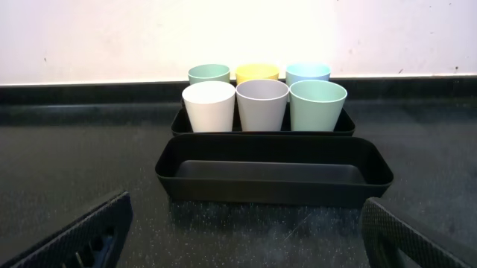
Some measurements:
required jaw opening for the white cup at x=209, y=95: 0.07 meters
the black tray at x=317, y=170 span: 0.26 meters
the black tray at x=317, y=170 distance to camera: 0.32 meters
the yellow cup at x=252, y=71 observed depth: 0.42 meters
